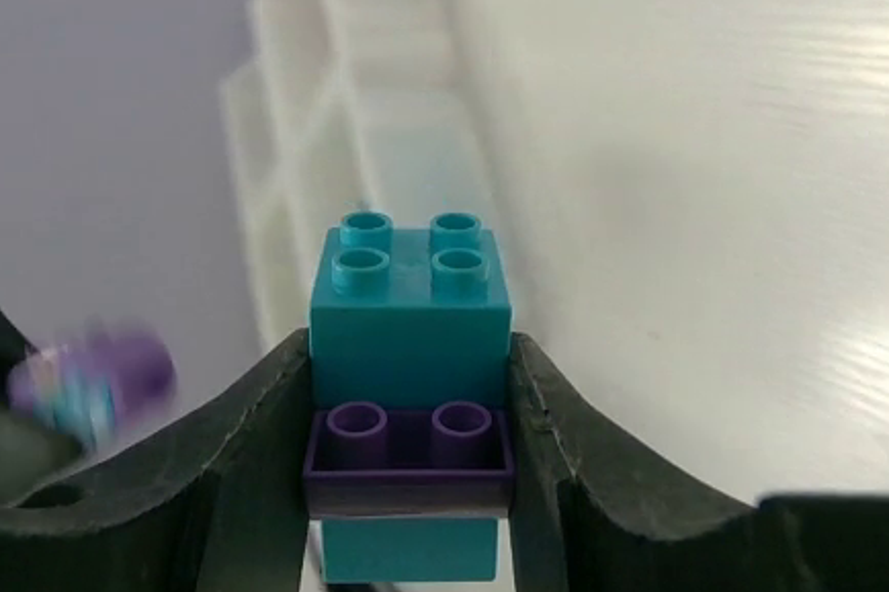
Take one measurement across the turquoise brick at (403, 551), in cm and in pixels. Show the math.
True size ≈ 3.0 cm
Edges: (322, 551), (496, 551)
Apparent size = 496 - 322 = 174 px
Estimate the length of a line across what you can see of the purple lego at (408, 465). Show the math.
True size ≈ 1.6 cm
Edges: (408, 410), (408, 515)
Apparent size = 515 - 410 = 105 px
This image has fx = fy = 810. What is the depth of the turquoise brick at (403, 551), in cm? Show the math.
Distance = focal length × true size / apparent size = 810 × 3.0 / 174 = 14.0 cm
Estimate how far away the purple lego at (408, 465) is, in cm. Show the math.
Distance = focal length × true size / apparent size = 810 × 1.6 / 105 = 12.3 cm
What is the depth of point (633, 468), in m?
0.084
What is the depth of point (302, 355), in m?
0.128
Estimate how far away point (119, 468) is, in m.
0.085
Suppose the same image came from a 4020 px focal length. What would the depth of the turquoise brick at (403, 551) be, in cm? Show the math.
Distance = focal length × true size / apparent size = 4020 × 3.0 / 174 = 69.3 cm
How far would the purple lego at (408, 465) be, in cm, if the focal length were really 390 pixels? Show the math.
Distance = focal length × true size / apparent size = 390 × 1.6 / 105 = 5.9 cm
